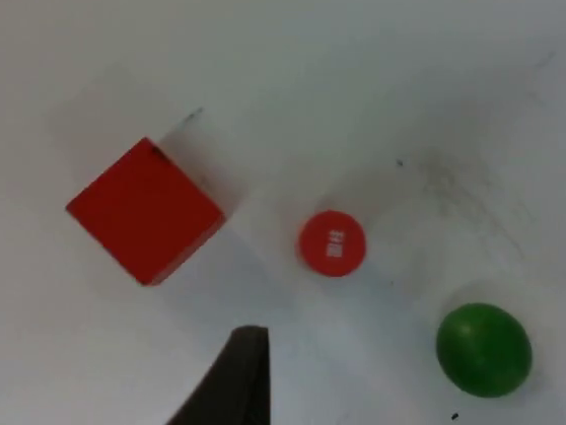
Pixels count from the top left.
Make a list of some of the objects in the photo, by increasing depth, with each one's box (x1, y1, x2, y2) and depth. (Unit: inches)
red round object: [298, 211, 366, 277]; 10.2 in
red cube: [67, 138, 225, 285]; 10.4 in
green ball: [436, 303, 533, 398]; 11.1 in

